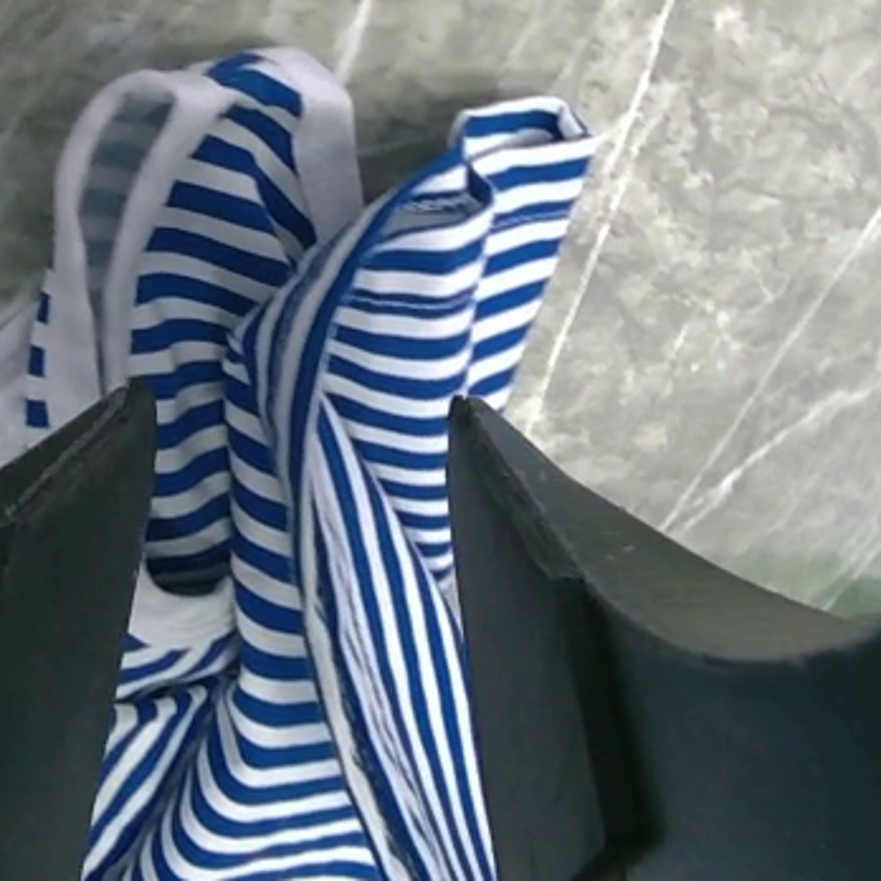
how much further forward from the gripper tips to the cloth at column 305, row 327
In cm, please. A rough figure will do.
2 centimetres.
